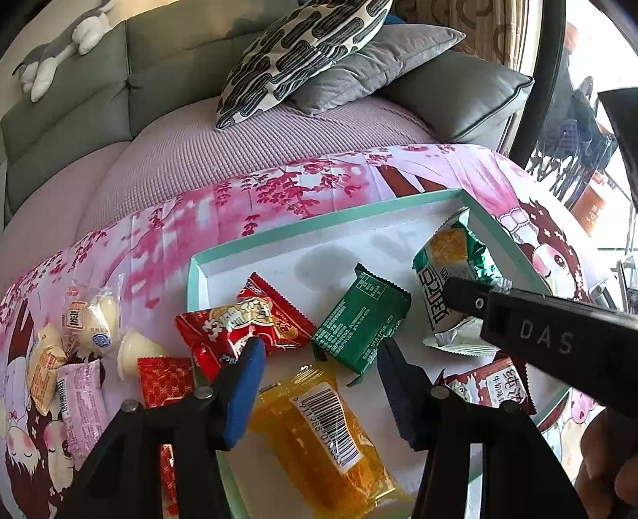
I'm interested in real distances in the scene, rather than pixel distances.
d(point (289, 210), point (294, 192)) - 0.031 metres
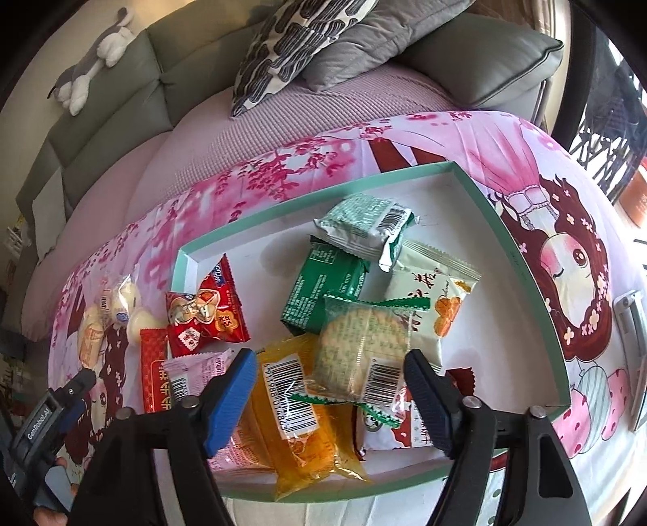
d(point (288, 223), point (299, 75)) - 0.378 metres
